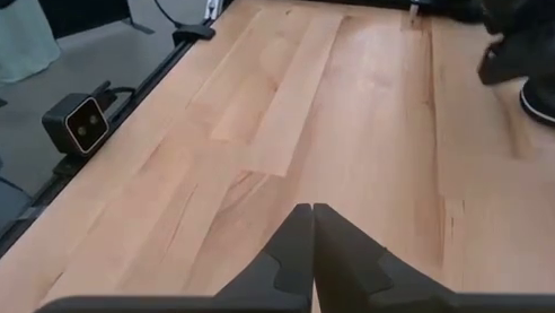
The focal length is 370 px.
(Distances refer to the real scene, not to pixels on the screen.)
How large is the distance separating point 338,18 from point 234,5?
0.605ft

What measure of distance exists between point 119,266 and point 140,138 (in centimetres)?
14.9

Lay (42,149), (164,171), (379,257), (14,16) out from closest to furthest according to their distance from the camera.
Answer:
(379,257)
(164,171)
(42,149)
(14,16)

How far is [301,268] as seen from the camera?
0.068 meters

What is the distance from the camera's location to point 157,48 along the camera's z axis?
221.4 centimetres

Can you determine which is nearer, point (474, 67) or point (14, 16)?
point (474, 67)

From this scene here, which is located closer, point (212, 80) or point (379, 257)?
point (379, 257)

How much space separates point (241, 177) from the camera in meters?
0.344

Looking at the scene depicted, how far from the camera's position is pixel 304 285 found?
0.062m

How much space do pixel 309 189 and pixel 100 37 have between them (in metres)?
2.431

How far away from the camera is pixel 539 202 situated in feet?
1.035

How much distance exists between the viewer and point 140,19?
98.31 inches

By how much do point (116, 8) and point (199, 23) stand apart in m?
2.157

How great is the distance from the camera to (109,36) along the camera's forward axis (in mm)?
2337

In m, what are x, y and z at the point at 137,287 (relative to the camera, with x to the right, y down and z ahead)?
(-0.102, 0.095, 0.269)

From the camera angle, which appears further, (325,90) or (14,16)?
(14,16)

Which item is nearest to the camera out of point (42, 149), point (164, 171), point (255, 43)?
point (164, 171)

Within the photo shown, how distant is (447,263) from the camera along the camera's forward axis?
27.6 centimetres

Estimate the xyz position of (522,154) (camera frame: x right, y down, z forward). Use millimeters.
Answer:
(243, -2, 358)

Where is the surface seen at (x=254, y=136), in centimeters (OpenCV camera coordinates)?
(-2.4, -2.1, 38.6)

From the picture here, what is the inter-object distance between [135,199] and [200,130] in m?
0.103

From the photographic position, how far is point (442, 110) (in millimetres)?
411

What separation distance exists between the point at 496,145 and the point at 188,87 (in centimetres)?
35.1
